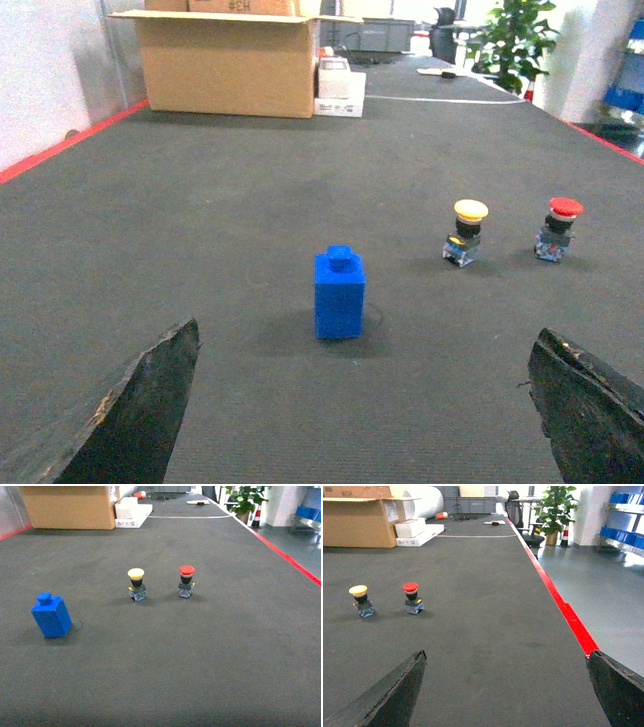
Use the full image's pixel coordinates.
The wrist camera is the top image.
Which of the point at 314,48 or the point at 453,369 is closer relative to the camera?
the point at 453,369

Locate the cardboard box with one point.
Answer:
(228, 63)

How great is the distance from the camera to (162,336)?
8.8cm

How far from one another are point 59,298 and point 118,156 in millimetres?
495

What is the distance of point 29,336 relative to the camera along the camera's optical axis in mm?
397

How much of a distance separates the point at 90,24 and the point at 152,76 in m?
0.17

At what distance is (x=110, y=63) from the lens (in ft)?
3.63

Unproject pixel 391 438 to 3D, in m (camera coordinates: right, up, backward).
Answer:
(0.046, -0.147, -0.317)

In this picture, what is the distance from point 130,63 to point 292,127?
577mm

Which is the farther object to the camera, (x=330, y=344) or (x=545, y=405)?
(x=330, y=344)

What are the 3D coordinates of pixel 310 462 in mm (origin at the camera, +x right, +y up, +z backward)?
(-16, -156, -298)

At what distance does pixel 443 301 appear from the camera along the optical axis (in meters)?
0.46

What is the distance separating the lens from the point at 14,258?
20.23 inches

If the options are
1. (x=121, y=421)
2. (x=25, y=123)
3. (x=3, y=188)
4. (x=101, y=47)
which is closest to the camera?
(x=121, y=421)

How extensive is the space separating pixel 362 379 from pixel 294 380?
0.201 feet

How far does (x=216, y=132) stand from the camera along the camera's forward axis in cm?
101.6

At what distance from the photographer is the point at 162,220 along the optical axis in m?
0.61

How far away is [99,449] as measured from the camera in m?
0.07
